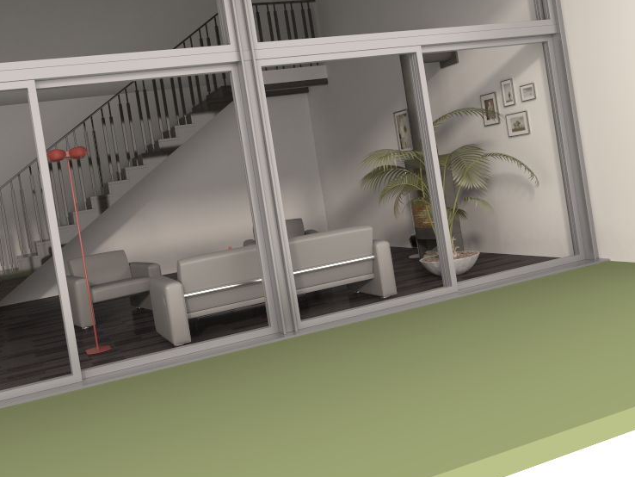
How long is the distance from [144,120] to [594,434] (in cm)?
1025

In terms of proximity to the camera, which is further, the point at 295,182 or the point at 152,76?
the point at 295,182

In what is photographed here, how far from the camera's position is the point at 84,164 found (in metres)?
12.0

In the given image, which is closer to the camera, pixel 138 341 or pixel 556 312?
pixel 556 312

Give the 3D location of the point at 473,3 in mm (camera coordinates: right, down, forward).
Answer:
(1764, -2645, 8420)

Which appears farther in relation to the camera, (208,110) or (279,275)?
(208,110)

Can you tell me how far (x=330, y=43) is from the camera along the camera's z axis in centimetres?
627

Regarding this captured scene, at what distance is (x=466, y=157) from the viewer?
849cm

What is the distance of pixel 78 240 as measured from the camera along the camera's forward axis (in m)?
12.0

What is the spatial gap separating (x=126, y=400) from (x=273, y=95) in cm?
884

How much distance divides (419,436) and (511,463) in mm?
462

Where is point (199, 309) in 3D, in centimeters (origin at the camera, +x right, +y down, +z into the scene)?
(-100, 60, 654)

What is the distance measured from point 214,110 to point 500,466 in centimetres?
938

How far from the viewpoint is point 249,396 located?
4.60 m

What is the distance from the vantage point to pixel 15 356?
7.22 meters

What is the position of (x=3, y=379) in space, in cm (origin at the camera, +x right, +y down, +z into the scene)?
(-252, 112, 625)

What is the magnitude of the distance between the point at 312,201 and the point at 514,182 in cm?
559

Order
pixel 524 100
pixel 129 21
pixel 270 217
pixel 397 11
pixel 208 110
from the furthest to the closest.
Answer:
pixel 129 21 > pixel 208 110 > pixel 397 11 > pixel 524 100 > pixel 270 217

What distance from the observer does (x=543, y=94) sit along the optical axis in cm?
764

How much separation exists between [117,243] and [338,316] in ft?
22.3

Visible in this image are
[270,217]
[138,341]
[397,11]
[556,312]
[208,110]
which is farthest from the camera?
[208,110]

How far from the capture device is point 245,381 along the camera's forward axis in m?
4.95

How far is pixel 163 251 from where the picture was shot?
12539 millimetres
